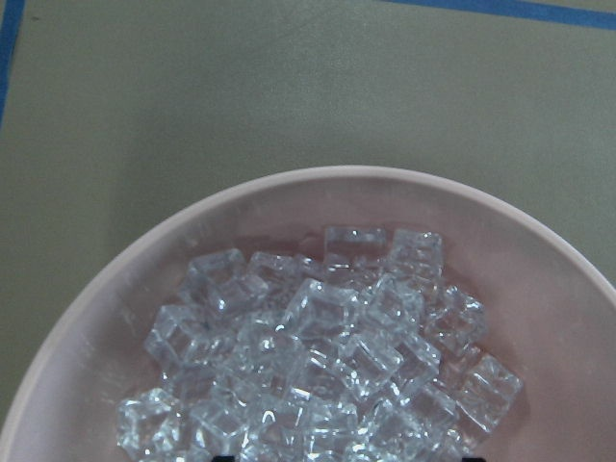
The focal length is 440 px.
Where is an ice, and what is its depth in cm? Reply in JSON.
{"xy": [148, 418], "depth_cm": 17.1}
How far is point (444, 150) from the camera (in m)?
0.24
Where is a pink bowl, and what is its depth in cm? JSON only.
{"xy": [551, 303], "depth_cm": 15.4}
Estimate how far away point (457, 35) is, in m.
0.25
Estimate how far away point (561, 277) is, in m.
0.14
